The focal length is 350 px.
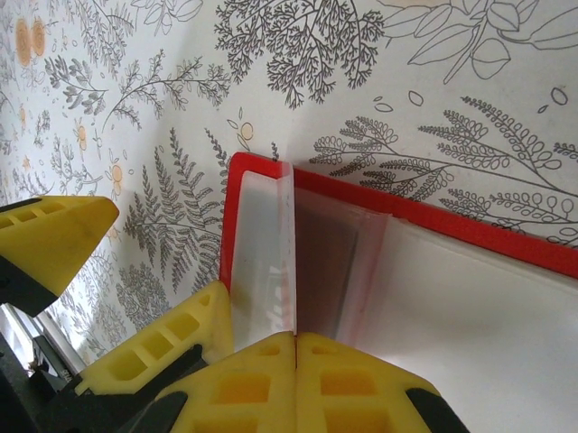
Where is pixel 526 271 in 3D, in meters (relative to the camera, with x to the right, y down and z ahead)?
(0.059, 0.014, 0.088)

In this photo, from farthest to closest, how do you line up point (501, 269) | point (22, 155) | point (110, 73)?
point (22, 155), point (110, 73), point (501, 269)

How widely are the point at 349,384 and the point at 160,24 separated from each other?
0.614 feet

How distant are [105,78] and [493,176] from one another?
0.753 feet

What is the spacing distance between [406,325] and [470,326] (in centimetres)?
1.9

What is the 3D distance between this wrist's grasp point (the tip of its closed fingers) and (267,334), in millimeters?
55

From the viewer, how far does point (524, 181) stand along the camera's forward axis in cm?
8.9

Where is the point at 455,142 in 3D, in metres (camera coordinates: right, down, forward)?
(0.046, -0.021, 0.099)

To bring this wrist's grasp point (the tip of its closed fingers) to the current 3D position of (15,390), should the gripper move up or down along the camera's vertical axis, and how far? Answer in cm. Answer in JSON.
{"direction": "down", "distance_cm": 3.1}

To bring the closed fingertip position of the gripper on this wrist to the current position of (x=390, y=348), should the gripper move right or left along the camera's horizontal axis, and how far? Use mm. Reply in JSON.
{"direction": "right", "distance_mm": 31}

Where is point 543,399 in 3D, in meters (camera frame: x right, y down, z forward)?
(0.064, 0.046, 0.088)

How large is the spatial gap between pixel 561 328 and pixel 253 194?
0.104 meters

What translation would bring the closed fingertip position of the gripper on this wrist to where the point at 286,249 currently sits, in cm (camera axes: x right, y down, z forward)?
(-0.3, -2.4, 3.6)

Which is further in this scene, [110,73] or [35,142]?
[35,142]

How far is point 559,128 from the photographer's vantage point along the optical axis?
84 millimetres

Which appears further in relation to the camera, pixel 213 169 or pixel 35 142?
pixel 35 142

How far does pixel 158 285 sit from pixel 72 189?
134 mm

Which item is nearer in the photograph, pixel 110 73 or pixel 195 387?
pixel 195 387

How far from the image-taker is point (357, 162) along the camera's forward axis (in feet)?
0.390

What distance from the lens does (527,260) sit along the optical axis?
89 millimetres

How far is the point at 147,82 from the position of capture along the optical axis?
0.633 feet

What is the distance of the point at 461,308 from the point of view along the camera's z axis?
0.098 metres

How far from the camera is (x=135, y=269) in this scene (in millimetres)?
232

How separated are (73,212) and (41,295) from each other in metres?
0.051

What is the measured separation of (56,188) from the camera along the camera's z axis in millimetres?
308

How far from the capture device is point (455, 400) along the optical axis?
0.343 ft

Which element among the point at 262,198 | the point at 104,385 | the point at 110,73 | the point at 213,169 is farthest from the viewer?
the point at 110,73
